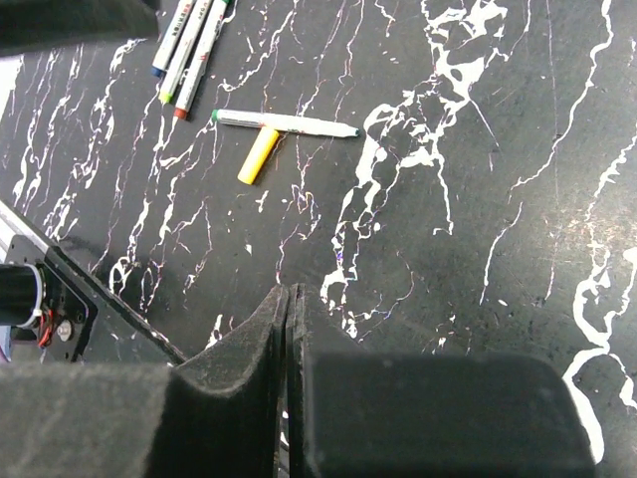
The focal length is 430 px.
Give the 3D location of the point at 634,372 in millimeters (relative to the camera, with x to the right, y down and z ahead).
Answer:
(131, 55, 177)

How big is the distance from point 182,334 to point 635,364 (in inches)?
11.00

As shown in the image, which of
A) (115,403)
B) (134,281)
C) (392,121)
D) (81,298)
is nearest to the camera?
(115,403)

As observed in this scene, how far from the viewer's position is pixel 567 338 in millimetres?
192

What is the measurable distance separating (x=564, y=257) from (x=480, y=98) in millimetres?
93

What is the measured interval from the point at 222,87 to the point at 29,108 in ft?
1.15

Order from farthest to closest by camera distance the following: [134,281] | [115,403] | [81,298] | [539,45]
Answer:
[81,298]
[134,281]
[539,45]
[115,403]

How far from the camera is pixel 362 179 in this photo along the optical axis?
26.1 centimetres

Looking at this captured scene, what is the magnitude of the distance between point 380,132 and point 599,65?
111mm

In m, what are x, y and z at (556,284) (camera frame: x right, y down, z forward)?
(0.109, 0.021, 0.197)

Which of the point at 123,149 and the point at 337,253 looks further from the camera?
the point at 123,149

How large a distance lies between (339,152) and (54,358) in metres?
0.36

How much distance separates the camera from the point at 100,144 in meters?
0.43

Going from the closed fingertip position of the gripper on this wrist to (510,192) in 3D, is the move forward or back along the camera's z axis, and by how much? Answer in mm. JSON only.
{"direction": "forward", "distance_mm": 65}

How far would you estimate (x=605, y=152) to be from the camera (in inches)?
7.64

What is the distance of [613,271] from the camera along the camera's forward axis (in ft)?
0.61

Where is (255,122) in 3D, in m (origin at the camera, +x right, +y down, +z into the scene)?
(-0.045, -0.082, 0.306)

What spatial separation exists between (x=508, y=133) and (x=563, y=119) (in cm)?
2.5

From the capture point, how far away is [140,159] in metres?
0.39

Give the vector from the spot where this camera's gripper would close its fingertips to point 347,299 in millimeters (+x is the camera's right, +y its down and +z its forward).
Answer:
(27, 17, 105)

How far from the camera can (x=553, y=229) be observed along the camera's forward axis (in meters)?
0.20

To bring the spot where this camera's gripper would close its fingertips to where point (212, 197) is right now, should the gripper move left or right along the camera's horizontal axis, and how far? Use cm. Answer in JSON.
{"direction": "left", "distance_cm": 7.1}

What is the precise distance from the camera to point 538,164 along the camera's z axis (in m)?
0.21

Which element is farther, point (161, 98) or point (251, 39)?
point (161, 98)

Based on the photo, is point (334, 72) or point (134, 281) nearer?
point (334, 72)

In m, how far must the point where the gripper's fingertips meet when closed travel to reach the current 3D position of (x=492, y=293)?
0.11

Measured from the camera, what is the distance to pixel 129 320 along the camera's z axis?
1.204 ft
